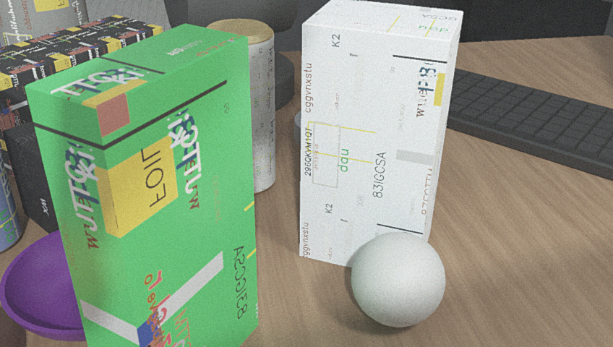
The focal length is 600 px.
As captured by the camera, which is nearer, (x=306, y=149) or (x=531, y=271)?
(x=306, y=149)

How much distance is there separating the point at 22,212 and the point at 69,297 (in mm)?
122

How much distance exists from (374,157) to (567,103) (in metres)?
0.357

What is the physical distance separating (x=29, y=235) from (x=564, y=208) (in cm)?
41.5

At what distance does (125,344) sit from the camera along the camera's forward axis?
0.883ft

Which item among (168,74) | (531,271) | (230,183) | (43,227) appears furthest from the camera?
(43,227)

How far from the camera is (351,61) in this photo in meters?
0.339

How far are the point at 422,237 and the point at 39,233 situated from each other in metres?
0.279

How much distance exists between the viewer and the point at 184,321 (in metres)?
0.290

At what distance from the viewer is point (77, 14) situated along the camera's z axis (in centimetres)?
58.6

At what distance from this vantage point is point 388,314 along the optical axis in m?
0.340

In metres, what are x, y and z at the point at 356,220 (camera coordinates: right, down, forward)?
(0.033, 0.031, 0.392)

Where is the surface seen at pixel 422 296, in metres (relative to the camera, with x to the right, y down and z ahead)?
(0.065, 0.069, 0.336)

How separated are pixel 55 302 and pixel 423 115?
0.254 meters

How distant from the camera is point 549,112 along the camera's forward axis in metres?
0.599

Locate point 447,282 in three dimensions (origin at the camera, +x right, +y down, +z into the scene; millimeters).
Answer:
(95, 73, 403)

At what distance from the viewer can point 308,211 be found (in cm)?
40.1

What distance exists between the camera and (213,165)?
276mm

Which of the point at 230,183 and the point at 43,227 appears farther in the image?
the point at 43,227

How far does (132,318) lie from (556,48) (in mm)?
737

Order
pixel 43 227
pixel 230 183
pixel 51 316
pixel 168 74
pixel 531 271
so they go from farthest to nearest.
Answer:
pixel 43 227
pixel 531 271
pixel 51 316
pixel 230 183
pixel 168 74

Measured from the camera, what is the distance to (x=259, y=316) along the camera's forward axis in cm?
37.2
